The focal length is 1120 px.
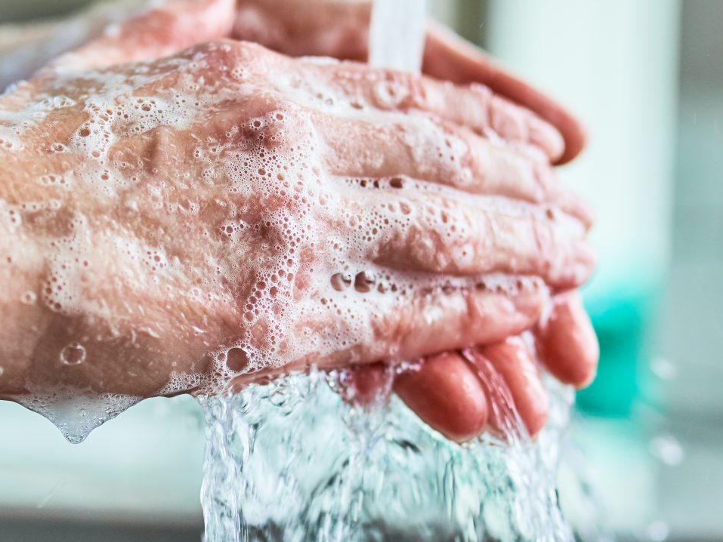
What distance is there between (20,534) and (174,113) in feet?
1.01

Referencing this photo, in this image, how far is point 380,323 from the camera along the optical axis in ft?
1.15

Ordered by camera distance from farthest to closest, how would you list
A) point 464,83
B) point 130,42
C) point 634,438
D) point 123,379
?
point 634,438 > point 464,83 > point 130,42 > point 123,379

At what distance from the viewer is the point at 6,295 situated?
28cm

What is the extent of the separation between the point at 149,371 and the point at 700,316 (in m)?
1.08

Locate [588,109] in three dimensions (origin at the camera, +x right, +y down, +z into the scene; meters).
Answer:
(0.37, -0.27, 1.89)

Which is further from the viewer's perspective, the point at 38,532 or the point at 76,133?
the point at 38,532

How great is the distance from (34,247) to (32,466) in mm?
421

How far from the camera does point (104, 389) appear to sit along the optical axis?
0.99 feet

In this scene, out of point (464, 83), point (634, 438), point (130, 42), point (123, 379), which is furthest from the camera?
point (634, 438)

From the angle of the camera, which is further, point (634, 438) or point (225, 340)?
point (634, 438)

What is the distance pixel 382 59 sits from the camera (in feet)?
1.45

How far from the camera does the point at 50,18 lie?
5.68m

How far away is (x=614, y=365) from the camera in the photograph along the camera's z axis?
1.33 metres

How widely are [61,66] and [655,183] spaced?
1395 mm

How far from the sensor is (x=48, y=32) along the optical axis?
542 millimetres

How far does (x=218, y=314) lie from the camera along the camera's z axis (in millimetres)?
305

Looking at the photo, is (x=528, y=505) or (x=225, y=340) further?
(x=528, y=505)

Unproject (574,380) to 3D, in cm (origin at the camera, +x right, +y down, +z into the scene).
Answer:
(8, 4, 45)

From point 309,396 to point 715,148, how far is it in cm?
100

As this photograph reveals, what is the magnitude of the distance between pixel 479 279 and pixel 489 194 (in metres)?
0.03

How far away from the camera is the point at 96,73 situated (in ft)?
1.14

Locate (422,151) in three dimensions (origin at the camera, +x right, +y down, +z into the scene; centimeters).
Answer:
(2, -4, 36)
